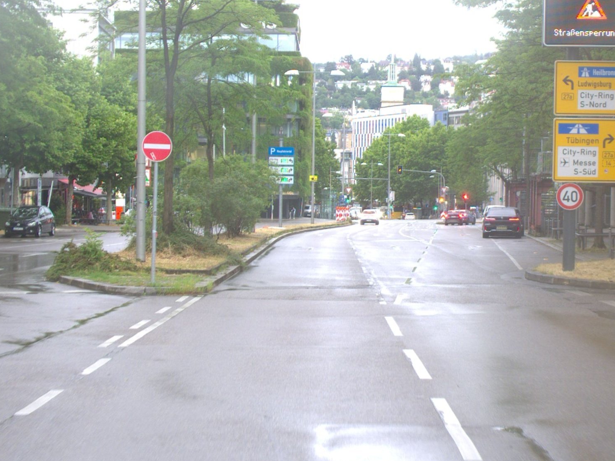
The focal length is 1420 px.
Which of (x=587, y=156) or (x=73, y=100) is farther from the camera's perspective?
(x=73, y=100)

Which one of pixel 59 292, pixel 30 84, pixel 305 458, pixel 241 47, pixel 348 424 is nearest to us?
pixel 305 458

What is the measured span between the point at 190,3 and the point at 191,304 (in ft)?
60.3

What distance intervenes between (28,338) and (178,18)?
2194 centimetres

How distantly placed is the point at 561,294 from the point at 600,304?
2272 mm

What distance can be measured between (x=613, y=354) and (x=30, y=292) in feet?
44.5

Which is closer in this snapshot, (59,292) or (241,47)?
(59,292)

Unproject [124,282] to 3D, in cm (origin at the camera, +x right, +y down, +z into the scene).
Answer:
(-357, 101, 2792)

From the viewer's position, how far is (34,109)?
7014 cm

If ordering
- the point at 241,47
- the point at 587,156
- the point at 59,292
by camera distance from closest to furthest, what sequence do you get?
the point at 59,292
the point at 587,156
the point at 241,47

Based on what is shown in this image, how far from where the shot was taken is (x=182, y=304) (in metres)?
23.8

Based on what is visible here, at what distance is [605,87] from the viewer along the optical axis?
31.2 metres

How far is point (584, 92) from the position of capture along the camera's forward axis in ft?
103

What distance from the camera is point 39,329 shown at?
19133 mm

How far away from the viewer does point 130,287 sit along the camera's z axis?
27.5m

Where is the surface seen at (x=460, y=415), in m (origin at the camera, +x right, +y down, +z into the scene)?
(1.16, 1.40, 10.82)

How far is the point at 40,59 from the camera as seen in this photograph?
250 ft

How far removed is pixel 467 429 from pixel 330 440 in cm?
110

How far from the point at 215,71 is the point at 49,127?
29.4 metres

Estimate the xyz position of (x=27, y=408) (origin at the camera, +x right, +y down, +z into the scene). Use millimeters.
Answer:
(-2225, 1408, 11357)

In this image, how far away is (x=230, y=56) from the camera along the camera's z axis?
50658 millimetres

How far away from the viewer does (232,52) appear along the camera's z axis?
47.3 metres

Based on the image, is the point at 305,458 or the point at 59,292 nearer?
the point at 305,458
